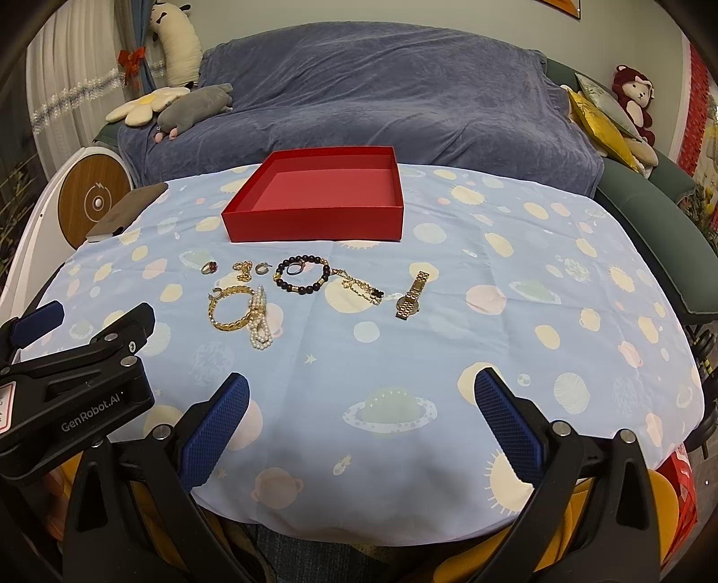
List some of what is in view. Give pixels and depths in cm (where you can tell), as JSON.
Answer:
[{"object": "gold link watch", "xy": [413, 295], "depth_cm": 29.1}, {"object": "fine gold chain", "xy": [361, 287]}]

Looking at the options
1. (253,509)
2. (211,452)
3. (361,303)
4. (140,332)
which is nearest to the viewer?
(211,452)

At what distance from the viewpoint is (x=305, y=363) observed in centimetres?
23.8

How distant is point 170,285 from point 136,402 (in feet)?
0.95

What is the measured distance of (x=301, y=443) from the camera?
7.44 inches

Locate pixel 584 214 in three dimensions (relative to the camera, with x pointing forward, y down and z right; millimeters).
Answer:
(430, -165, 483)

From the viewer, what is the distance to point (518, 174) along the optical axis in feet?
2.81

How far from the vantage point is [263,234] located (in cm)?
35.0

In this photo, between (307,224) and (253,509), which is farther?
(307,224)

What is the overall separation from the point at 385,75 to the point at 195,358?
1360 mm

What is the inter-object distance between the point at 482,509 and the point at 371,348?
175mm

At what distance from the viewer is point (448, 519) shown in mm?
143

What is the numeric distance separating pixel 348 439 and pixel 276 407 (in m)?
0.07

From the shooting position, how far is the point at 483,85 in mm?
986

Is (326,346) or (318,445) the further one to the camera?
(326,346)

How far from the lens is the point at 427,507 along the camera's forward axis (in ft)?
0.50

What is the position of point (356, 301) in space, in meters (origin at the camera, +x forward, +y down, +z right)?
(0.287, 0.010, -0.003)

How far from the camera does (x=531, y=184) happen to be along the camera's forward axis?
0.50m
